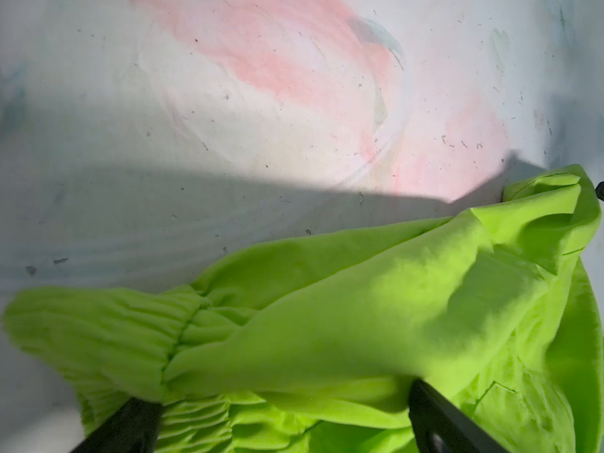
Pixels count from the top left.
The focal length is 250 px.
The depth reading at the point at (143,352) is 3 inches.
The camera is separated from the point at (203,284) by 4 inches.
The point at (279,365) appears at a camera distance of 3 inches.
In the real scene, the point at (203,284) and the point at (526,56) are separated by 16 inches, point to point.
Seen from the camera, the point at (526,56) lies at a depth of 12 inches.
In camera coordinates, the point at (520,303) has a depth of 6 inches.
